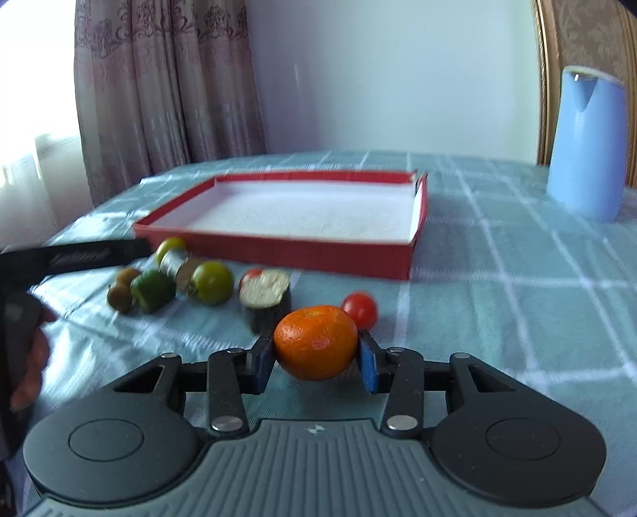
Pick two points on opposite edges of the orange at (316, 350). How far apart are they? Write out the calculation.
True size ≈ 3.2 cm
Opposite edges: (312, 307), (320, 380)
Apparent size = √((320 - 312)² + (380 - 307)²) = 73 px
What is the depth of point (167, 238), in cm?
29.3
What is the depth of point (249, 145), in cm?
136.0
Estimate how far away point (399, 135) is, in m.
1.069
